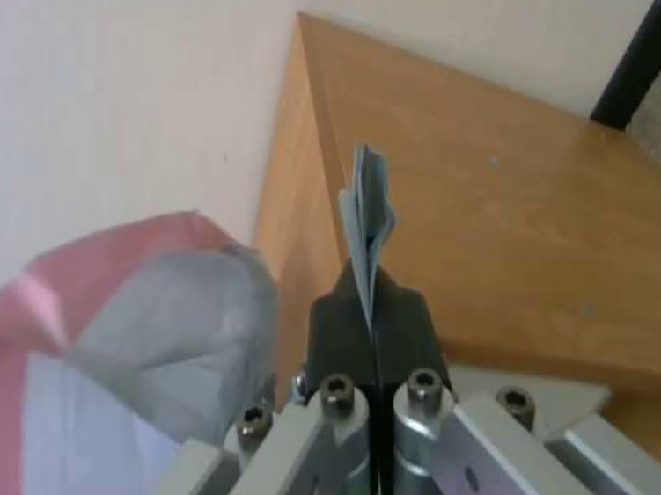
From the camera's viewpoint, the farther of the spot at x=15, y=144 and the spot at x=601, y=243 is the spot at x=15, y=144.
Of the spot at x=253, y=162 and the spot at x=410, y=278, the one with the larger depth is the spot at x=253, y=162.
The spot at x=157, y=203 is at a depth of 501 mm.
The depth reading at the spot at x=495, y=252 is 272 mm.
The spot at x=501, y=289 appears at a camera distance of 250 mm.
